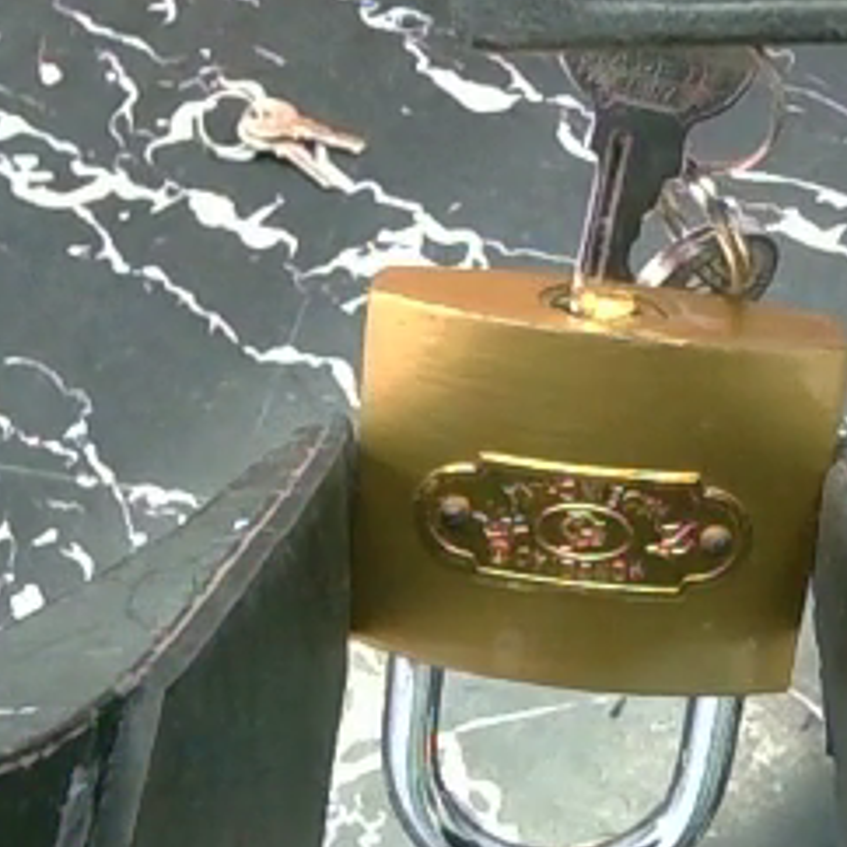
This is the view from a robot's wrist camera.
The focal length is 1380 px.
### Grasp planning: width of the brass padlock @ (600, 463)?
4.6 cm

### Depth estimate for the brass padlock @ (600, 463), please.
13.5 cm

